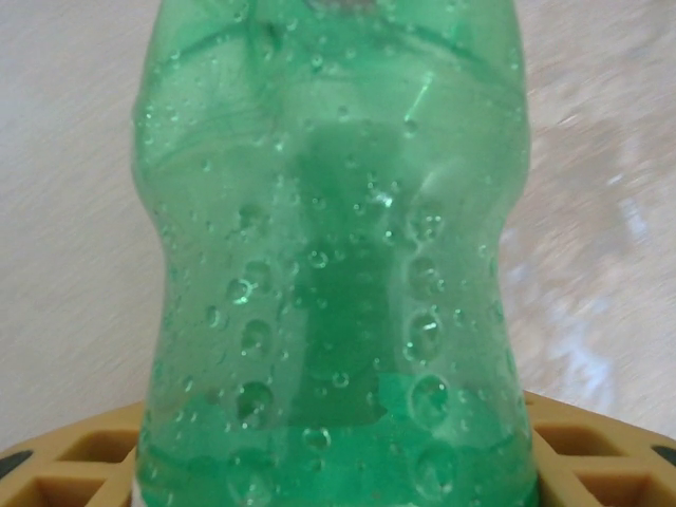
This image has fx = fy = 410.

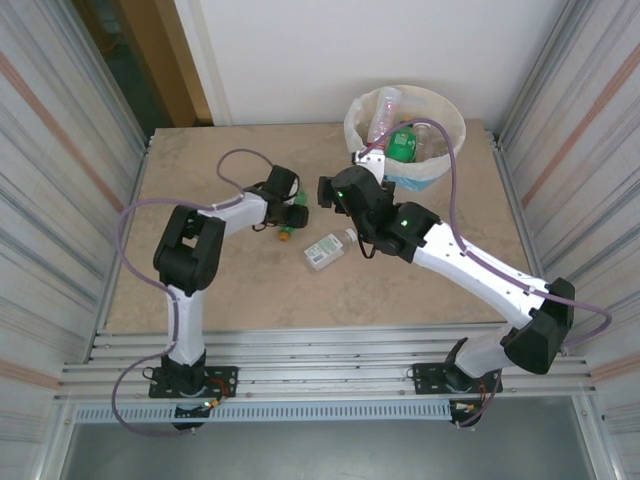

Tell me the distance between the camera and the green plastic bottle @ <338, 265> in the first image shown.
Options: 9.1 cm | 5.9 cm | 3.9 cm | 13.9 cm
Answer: 5.9 cm
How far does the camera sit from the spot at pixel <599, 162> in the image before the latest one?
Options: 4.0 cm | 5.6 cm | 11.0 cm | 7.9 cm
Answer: 11.0 cm
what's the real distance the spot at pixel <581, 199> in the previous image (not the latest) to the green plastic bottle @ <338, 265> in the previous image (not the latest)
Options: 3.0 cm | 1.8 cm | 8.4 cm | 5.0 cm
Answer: 8.4 cm
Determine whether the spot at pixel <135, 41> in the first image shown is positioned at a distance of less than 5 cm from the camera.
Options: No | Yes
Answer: No
